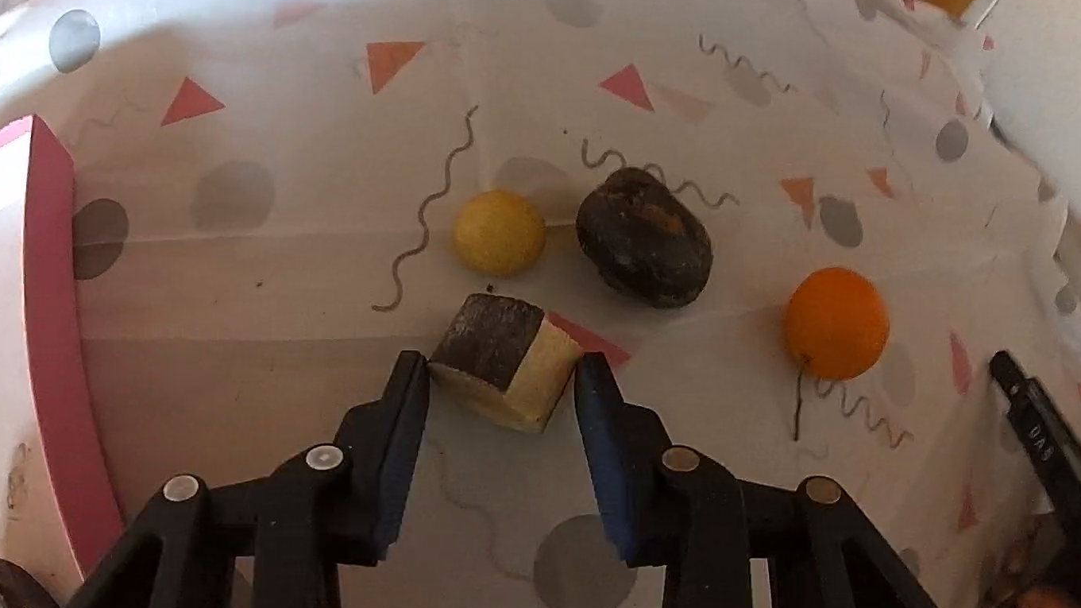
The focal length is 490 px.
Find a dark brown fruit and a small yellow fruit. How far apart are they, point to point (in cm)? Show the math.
Dark brown fruit: at (643, 239), depth ≈ 13.4 cm
Small yellow fruit: at (500, 230), depth ≈ 13.5 cm
Offset across the image ≈ 4.0 cm
Depth offset = 13.5 - 13.4 = 0.1 cm
Straight-line distance = √(offset across the image² + depth offset²) = √(4.0² + 0.1²) = 4.0 cm
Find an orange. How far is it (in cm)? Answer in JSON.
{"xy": [835, 324], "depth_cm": 13.0}
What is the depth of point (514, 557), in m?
0.106
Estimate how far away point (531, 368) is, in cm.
11.3
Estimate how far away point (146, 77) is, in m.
0.156
